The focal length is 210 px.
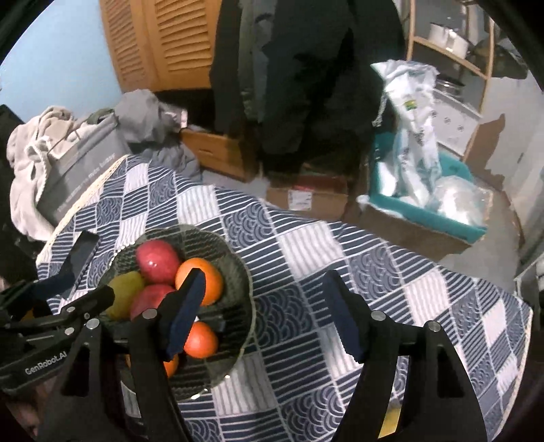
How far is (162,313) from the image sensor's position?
0.073 meters

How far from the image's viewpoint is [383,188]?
0.433 metres

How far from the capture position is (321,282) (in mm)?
248

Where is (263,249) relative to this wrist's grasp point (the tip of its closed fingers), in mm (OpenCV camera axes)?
(0, 5, 165)

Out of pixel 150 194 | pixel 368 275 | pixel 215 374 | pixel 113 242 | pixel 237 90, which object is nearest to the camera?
pixel 215 374

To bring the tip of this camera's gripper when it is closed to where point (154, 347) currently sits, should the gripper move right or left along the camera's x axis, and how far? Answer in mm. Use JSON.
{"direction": "left", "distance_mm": 39}

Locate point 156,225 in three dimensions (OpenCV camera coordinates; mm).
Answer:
(-190, 9, 341)

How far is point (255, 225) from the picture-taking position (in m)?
0.317

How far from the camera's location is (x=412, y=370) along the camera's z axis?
4.9cm

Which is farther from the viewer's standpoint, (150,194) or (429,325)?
(150,194)

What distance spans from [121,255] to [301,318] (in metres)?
0.277

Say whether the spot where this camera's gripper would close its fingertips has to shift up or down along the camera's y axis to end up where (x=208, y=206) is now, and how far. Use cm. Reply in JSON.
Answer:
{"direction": "up", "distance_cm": 6.0}

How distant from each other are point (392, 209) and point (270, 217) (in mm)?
272

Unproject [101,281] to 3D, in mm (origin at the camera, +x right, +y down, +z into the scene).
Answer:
(-243, 93, 237)

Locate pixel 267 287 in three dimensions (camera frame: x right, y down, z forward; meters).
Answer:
(0.005, 0.089, 0.267)

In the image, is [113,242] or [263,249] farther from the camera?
[113,242]

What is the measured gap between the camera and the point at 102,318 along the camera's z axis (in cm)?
20.8

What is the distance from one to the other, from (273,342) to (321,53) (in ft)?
1.648

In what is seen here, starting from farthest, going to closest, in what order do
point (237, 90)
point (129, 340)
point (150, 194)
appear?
point (237, 90)
point (150, 194)
point (129, 340)

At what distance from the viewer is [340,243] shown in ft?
0.921

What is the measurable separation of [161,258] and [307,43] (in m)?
0.462

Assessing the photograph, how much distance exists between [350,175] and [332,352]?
2.006 ft

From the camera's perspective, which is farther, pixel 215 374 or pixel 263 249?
pixel 263 249

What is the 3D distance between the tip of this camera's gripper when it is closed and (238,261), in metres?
0.126

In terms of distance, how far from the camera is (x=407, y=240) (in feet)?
1.396

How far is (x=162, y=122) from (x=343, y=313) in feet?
2.752

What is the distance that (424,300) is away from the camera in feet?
0.738
